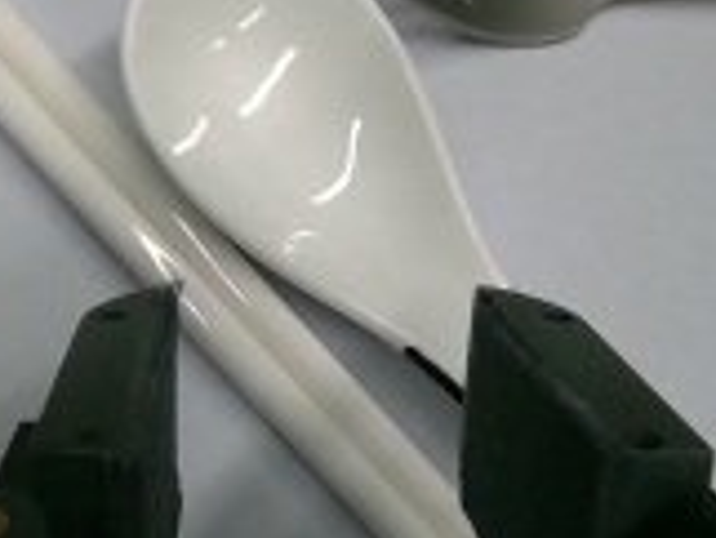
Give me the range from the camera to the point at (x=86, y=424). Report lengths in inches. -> 3 inches
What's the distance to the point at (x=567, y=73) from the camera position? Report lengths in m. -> 0.17 meters
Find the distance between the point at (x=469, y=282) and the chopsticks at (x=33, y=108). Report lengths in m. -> 0.07 meters
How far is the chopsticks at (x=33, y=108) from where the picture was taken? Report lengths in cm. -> 15 centimeters
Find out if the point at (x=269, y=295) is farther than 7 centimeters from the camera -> yes
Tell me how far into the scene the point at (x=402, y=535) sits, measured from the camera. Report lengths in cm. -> 13 centimeters
